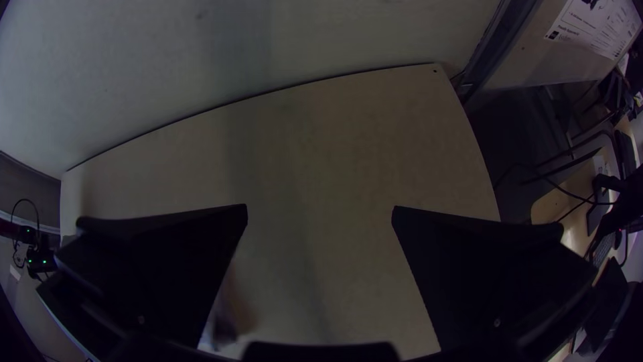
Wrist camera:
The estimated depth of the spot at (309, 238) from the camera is 0.31 meters.
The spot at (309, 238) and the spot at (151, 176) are 0.33 meters apart.
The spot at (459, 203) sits 0.30 meters from the camera.
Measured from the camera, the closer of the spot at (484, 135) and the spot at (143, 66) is the spot at (143, 66).
